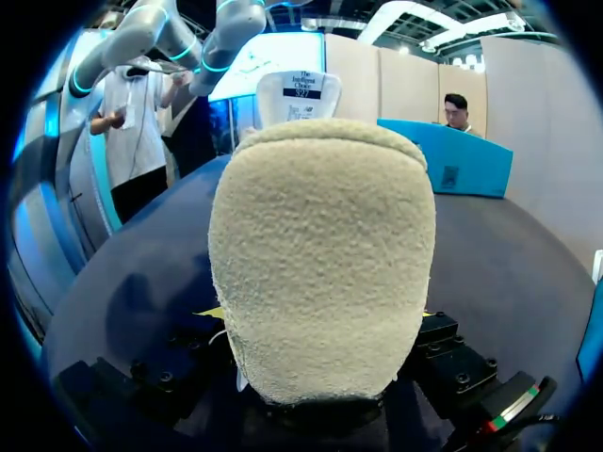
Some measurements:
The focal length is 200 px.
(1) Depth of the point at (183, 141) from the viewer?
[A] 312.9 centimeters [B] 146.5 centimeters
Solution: B
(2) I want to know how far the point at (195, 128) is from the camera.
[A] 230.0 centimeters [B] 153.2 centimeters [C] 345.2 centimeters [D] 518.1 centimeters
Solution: B
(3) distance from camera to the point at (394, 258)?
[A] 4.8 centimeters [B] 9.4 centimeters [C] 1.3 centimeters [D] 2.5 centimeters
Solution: A
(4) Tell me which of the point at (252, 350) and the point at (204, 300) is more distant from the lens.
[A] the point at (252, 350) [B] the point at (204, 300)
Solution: B
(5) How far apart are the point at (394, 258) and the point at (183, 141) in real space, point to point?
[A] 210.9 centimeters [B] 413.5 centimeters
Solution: A
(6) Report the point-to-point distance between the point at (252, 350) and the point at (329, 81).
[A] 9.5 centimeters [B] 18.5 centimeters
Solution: B
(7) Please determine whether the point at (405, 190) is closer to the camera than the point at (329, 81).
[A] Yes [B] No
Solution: A
